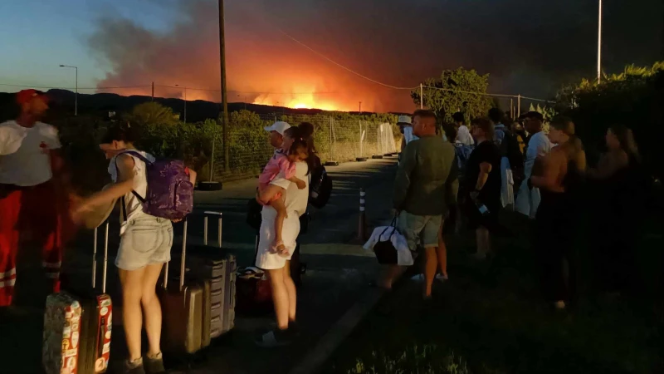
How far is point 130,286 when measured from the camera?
13.8 ft

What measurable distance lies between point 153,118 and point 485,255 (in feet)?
115

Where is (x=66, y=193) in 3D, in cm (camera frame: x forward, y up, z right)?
(474, -5, -200)

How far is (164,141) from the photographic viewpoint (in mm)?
20016

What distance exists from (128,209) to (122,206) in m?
0.05

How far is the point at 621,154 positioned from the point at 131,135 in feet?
15.8

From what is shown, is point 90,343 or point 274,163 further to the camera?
point 274,163

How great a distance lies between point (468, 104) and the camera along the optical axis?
213ft

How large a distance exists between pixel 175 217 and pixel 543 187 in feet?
11.7

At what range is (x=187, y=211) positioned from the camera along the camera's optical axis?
4.25 meters

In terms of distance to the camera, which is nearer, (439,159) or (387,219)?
(439,159)

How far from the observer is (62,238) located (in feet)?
20.6

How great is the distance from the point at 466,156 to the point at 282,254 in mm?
6810

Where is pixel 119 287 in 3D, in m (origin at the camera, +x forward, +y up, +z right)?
(6.91, -1.10, -2.33)

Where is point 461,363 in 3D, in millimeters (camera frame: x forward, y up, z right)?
(4625, -1298, 950)

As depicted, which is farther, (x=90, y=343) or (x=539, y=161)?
(x=539, y=161)

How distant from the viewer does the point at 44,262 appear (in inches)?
241

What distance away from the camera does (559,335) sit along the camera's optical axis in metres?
5.38

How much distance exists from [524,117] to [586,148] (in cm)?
868

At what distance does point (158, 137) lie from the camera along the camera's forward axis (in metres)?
20.2

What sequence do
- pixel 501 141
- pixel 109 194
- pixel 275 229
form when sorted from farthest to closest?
pixel 501 141 > pixel 275 229 > pixel 109 194

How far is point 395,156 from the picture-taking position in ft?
141

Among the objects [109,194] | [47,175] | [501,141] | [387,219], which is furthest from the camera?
[387,219]
